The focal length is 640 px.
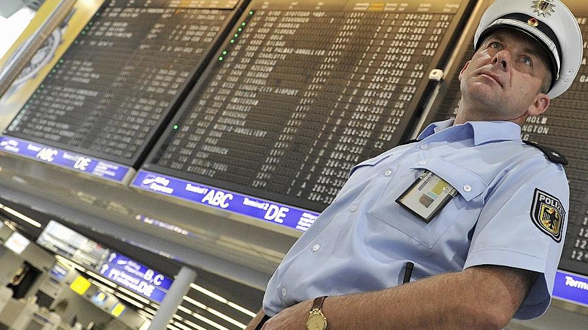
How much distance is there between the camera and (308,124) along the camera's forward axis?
127 inches

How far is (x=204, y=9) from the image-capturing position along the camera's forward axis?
4277 millimetres

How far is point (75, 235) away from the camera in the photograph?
4875 millimetres

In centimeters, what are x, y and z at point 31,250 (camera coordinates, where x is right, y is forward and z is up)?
(-289, 708, -94)

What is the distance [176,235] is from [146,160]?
46cm

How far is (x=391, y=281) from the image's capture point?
993mm

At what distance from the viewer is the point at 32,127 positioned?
4.19m

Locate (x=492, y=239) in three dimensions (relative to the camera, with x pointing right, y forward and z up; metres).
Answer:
(0.28, 0.92, -0.11)

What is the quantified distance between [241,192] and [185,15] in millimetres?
1705

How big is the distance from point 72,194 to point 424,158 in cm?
309

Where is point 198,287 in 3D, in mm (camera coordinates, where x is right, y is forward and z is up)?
(-574, 3859, -735)

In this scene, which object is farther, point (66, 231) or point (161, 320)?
point (66, 231)

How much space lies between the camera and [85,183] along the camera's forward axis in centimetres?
379

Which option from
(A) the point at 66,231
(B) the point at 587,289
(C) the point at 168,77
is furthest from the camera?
(A) the point at 66,231

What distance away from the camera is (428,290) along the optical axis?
2.96 feet

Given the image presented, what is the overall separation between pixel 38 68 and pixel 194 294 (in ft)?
6.69

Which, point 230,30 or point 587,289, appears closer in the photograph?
point 587,289

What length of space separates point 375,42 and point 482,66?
215 centimetres

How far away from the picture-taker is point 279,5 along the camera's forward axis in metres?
4.04

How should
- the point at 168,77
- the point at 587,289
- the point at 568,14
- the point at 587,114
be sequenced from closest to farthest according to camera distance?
the point at 568,14, the point at 587,289, the point at 587,114, the point at 168,77

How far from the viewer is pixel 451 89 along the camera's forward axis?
117 inches

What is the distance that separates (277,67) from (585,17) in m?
1.57
